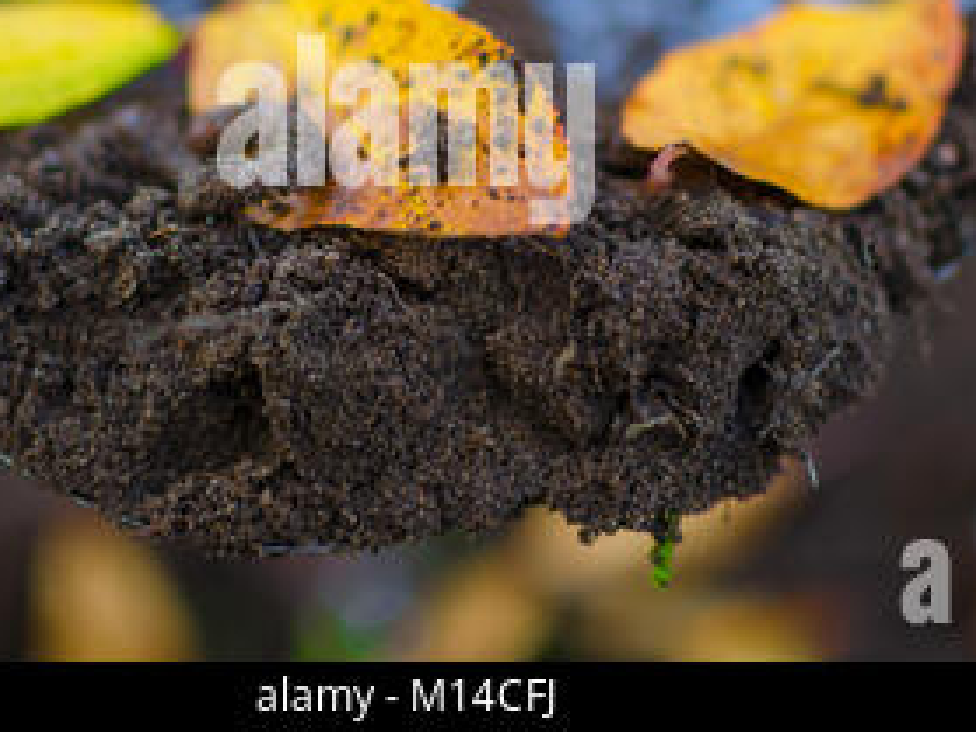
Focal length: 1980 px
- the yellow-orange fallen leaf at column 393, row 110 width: 0.03 m.
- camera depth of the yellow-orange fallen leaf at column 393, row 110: 0.26 m.
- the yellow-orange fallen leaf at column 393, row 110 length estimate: 0.05 m.
